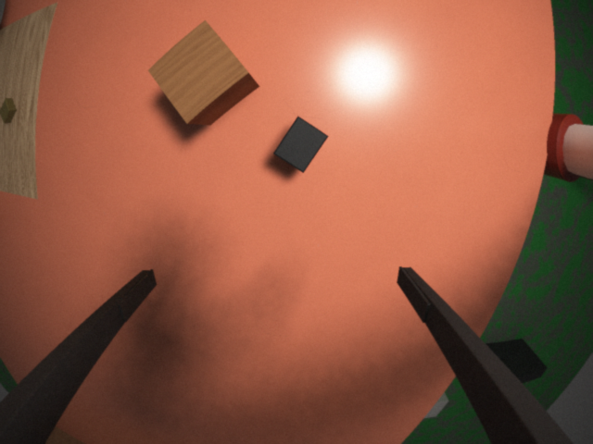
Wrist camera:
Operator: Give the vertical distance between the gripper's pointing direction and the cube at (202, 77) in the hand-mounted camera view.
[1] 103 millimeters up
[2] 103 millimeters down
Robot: [1] 103 millimeters up
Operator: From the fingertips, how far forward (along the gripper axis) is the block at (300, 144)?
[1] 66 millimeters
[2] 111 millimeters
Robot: [2] 111 millimeters
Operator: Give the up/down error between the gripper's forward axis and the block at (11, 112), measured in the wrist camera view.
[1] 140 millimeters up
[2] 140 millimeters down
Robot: [1] 140 millimeters up
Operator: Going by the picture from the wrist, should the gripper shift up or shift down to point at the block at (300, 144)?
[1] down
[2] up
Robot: [2] up
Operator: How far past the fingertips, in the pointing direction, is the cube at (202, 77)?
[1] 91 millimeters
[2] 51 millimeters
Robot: [1] 91 millimeters
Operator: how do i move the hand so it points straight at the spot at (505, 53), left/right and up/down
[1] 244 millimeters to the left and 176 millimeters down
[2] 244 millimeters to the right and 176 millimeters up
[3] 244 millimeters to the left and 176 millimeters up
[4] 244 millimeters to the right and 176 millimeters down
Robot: [2] 244 millimeters to the right and 176 millimeters up
